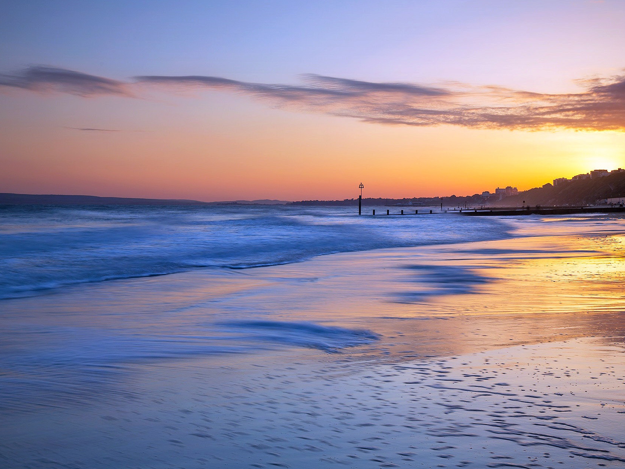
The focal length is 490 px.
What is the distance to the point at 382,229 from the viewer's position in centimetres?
2864

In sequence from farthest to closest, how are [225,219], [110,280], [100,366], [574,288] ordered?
[225,219]
[110,280]
[574,288]
[100,366]

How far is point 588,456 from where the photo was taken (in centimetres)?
209

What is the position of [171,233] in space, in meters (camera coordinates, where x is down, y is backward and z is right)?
(-0.04, -21.70, -6.28)

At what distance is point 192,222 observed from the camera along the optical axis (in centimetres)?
3816

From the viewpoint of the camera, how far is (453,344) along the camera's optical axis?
4.07 metres

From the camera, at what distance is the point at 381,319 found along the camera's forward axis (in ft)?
17.2

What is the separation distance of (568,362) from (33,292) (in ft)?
25.2

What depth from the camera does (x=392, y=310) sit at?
5.71 m

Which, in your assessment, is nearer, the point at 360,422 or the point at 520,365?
the point at 360,422

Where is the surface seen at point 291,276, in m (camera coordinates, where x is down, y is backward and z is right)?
(0.82, -9.61, -0.42)

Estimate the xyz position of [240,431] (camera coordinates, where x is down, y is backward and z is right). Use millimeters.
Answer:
(990, -2451, -364)

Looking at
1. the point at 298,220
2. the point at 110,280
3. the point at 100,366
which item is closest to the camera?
the point at 100,366

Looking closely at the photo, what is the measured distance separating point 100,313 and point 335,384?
3.89 metres

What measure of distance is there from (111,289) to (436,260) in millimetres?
7675

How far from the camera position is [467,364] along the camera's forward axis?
3.46 meters

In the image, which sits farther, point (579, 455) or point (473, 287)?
point (473, 287)

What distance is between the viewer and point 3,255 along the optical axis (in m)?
13.1

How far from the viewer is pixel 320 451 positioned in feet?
7.25

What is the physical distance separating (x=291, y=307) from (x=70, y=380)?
9.96ft

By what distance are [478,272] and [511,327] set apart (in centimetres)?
494

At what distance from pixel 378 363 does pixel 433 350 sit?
0.56 metres

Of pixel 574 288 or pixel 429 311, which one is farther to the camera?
pixel 574 288
